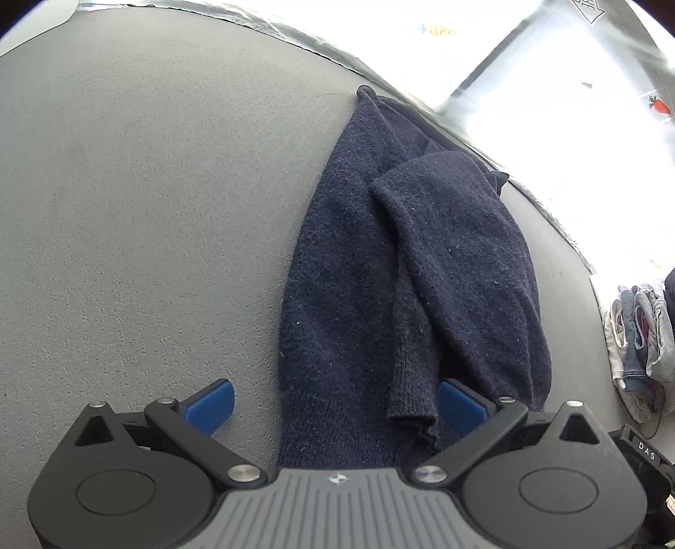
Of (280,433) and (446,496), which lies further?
(280,433)

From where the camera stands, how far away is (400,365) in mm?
167

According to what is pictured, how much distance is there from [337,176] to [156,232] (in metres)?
0.145

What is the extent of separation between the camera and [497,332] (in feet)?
0.679

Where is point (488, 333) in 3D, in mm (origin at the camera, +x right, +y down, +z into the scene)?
(109, 19, 207)

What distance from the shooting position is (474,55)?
378 mm

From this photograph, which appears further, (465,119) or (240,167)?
(465,119)

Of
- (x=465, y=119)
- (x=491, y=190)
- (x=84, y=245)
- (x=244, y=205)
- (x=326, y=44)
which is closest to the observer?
(x=84, y=245)

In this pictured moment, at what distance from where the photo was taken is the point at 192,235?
18.1 centimetres

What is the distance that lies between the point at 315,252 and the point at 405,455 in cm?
13.3

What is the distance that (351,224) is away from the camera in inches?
8.55

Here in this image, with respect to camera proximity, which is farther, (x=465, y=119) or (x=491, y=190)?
(x=465, y=119)

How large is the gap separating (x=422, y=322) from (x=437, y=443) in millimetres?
74

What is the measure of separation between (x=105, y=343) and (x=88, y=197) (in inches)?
4.17

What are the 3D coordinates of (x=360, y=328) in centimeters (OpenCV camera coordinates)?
(1.5, 1.3, 18.9)

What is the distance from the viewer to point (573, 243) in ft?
2.086

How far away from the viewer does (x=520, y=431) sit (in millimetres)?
80

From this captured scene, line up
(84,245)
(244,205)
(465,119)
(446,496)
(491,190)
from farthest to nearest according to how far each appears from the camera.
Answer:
(465,119) → (491,190) → (244,205) → (84,245) → (446,496)

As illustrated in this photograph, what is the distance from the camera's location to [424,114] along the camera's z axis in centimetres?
48.9

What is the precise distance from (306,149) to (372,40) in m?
0.377

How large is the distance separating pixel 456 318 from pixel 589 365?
0.437 m

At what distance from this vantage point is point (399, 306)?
0.185 metres

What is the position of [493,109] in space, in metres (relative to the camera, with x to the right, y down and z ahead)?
(0.298, -0.375, 0.454)
